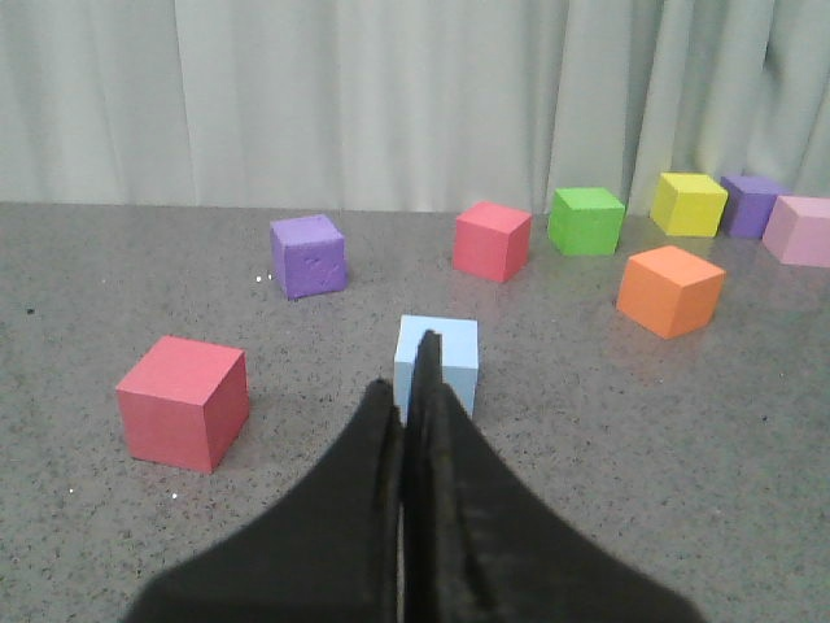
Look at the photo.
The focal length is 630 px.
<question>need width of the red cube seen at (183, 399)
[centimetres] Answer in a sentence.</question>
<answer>The red cube seen at (183, 399) is approximately 9.2 centimetres in width.</answer>
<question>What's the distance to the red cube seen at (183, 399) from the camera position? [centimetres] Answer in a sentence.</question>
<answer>The camera is separated from the red cube seen at (183, 399) by 39.9 centimetres.</answer>
